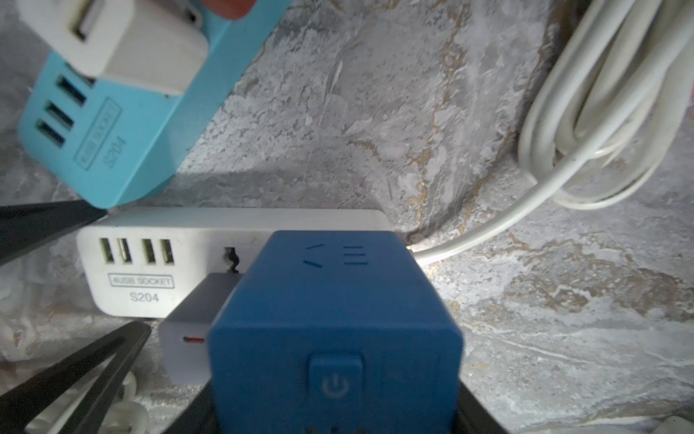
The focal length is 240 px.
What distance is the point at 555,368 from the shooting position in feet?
0.538

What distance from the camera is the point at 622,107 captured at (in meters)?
0.106

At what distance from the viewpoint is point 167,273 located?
0.121 metres

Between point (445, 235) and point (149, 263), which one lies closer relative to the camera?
point (149, 263)

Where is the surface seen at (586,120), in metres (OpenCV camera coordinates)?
(0.121, -0.042, 0.118)

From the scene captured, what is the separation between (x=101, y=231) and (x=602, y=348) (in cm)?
30.1

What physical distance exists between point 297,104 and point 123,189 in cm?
8.8

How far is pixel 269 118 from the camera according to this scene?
0.423ft

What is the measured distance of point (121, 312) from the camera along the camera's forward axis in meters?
0.132

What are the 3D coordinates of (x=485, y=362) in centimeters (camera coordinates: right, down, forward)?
(10.1, 9.5, 16.6)

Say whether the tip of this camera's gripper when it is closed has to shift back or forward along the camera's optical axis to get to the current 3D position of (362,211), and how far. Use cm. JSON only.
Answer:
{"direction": "forward", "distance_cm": 4.3}

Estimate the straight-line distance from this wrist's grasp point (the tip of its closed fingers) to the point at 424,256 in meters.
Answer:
0.073

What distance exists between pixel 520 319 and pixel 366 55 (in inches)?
6.86

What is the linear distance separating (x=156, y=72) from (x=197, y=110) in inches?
1.39

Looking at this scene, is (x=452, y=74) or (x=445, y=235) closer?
(x=452, y=74)

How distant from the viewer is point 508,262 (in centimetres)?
14.6

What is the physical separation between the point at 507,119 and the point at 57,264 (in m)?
0.281

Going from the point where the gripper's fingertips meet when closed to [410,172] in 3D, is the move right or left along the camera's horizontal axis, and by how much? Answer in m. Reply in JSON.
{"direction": "right", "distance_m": 0.040}

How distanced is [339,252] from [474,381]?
6.31 inches

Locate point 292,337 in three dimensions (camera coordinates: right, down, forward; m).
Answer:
(-0.009, 0.024, 0.050)

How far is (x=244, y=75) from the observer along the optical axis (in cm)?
12.4

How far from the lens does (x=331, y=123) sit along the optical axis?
129 mm

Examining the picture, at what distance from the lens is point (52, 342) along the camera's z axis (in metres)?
0.173

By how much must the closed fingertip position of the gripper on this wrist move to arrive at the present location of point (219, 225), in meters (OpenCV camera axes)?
(-0.057, -0.045, 0.021)
